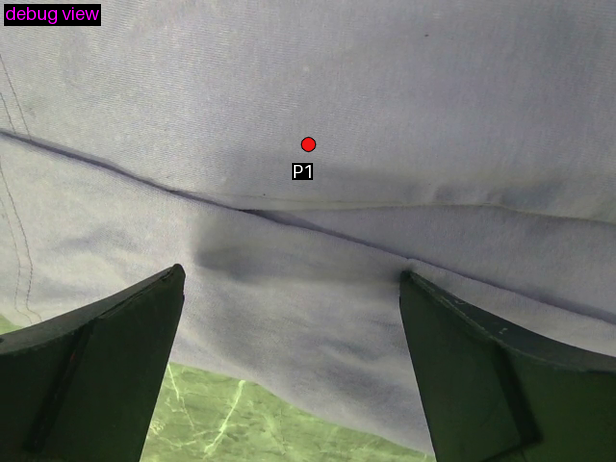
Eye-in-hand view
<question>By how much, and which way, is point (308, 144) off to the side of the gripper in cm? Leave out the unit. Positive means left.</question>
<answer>-0.6</answer>
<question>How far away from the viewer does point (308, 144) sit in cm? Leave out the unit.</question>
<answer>13.5</answer>
